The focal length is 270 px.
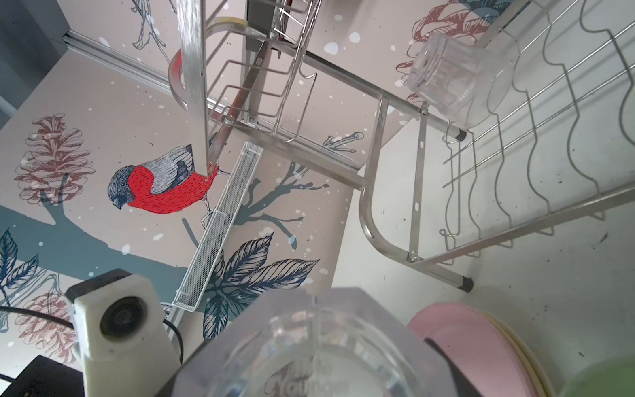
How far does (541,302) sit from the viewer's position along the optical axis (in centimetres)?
24.4

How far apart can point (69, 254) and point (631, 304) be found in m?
0.959

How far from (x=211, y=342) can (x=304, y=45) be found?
0.926 ft

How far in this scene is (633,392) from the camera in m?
0.118

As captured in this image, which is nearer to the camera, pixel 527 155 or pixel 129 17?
pixel 527 155

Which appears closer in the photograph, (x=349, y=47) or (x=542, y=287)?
(x=542, y=287)

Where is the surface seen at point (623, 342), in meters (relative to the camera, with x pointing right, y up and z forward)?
(0.211, -0.093, 0.186)

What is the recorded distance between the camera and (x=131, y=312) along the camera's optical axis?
153 millimetres

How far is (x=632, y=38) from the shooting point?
0.245 meters

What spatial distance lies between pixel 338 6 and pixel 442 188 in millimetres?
387

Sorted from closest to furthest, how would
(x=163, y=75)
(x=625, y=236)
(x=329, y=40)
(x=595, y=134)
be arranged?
(x=625, y=236) < (x=595, y=134) < (x=329, y=40) < (x=163, y=75)

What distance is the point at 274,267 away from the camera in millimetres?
805

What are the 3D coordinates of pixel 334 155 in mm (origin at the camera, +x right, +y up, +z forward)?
(60, 138, 933)

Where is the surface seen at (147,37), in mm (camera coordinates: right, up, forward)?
(-459, 407, 737)

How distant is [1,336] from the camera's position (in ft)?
1.954

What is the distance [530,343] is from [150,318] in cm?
30.2

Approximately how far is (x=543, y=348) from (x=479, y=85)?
25.0 centimetres

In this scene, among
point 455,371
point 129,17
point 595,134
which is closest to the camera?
point 455,371

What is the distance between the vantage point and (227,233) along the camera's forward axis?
29.26 inches

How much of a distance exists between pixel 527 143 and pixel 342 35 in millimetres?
425

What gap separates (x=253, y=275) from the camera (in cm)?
78.3

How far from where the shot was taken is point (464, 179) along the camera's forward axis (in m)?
0.397

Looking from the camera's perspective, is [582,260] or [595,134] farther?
[595,134]
